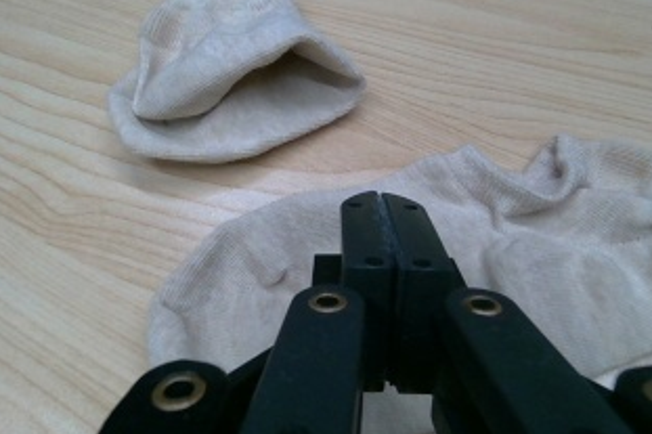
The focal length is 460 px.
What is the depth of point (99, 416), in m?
0.12
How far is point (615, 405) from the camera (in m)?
0.06
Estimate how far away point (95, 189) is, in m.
0.16
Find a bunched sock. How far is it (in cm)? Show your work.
Position in the image: (227, 84)
Edges: (113, 117), (315, 30)
Size in pixels = √((315 - 113)² + (117 - 30)²) = 220 px
True size ≈ 7.6 cm
Depth = focal length × true size / size in pixels = 460 × 7.6 / 220 = 15.9 cm
